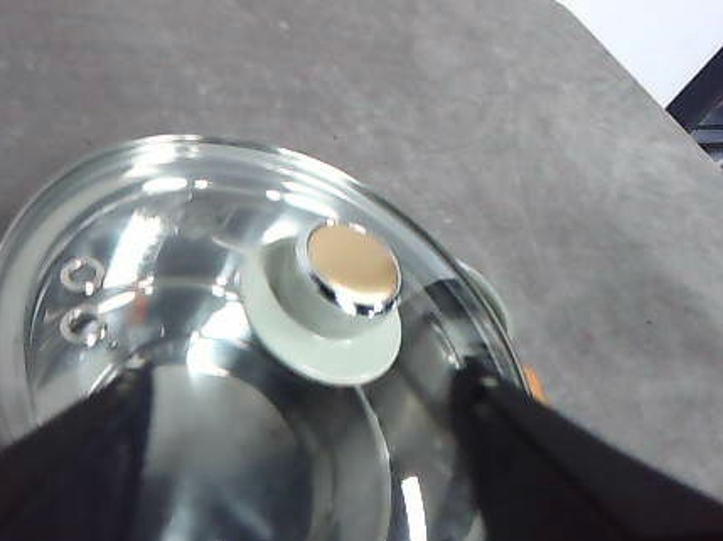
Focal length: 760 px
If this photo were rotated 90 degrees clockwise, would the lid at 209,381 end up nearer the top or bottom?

top

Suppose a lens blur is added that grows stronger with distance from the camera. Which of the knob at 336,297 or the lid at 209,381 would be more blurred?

the lid

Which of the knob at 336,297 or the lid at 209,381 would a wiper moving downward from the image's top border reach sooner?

the knob

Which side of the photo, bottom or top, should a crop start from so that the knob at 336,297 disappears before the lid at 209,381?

top

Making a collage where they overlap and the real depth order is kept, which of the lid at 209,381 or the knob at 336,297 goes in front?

the knob

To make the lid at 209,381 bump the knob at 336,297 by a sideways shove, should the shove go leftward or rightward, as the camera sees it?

rightward

